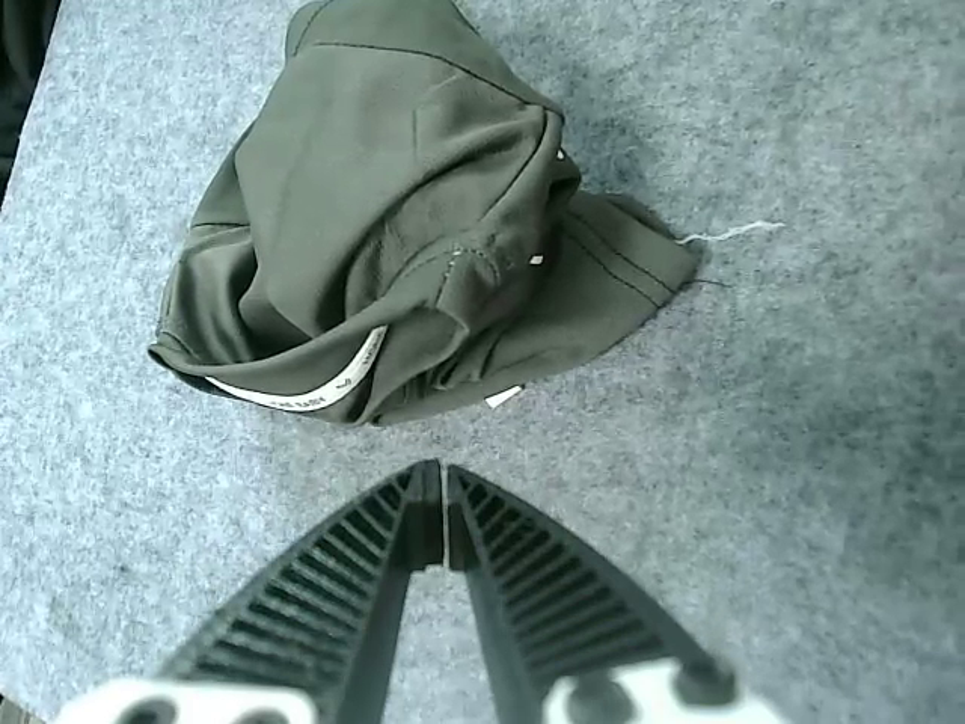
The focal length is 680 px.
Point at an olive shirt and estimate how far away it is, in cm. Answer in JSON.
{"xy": [392, 228], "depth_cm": 18.4}
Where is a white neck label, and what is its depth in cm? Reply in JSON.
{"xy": [294, 400], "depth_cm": 21.5}
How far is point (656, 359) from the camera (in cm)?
22.2
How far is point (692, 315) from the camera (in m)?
0.220
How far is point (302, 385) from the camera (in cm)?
20.9
